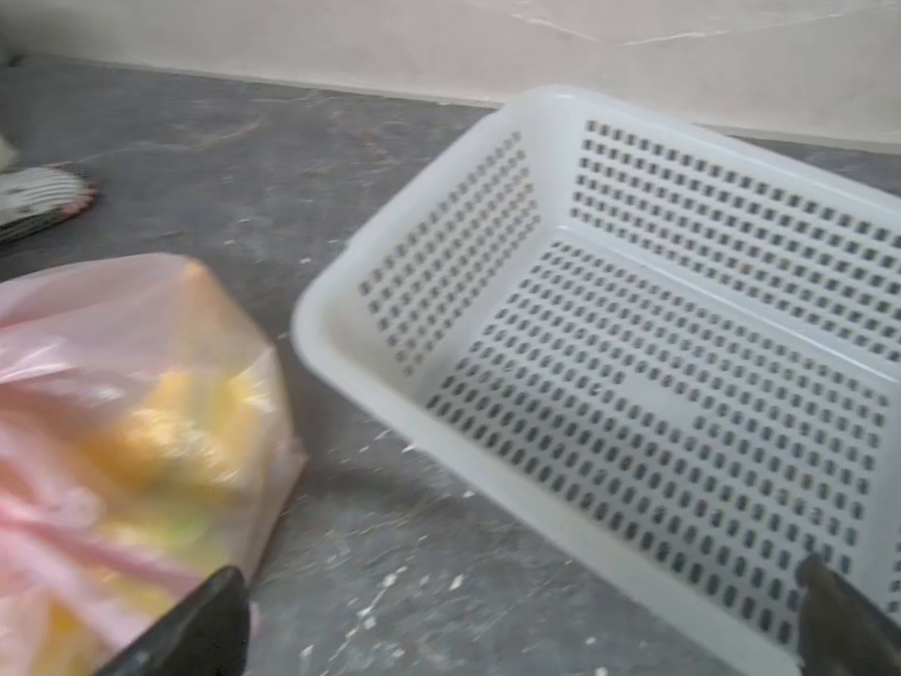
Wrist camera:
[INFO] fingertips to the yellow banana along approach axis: 5 inches
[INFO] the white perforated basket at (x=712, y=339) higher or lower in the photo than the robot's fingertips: higher
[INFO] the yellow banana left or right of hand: left
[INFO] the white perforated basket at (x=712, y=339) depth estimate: 15 inches
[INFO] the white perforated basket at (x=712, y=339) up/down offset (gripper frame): down by 5 inches
